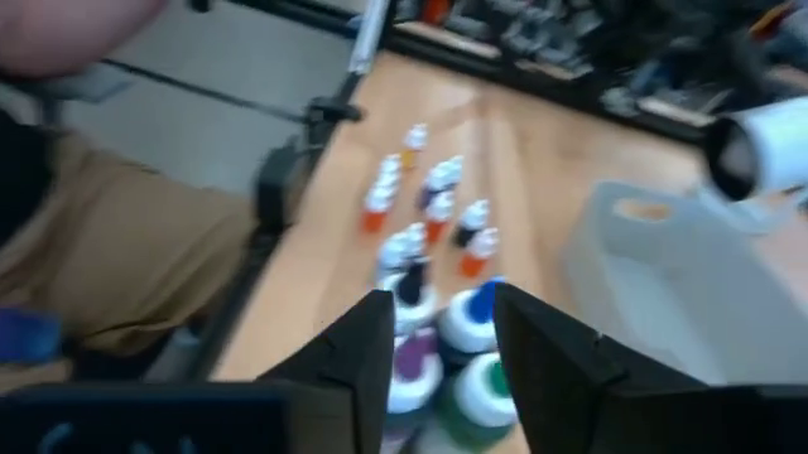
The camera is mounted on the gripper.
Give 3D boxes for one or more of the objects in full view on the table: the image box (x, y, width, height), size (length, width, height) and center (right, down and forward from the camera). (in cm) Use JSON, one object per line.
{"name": "white bottle", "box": [405, 222, 20, 37], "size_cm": [1.6, 1.3, 4.3], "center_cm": [0.6, 2.0, 31.4]}
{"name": "small dropper bottle", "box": [460, 228, 39, 49], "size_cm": [2.0, 1.6, 4.2], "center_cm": [6.1, 2.4, 33.3]}
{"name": "small dropper bottle", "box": [362, 187, 31, 46], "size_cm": [1.8, 1.5, 3.9], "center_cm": [-2.3, -1.2, 34.0]}

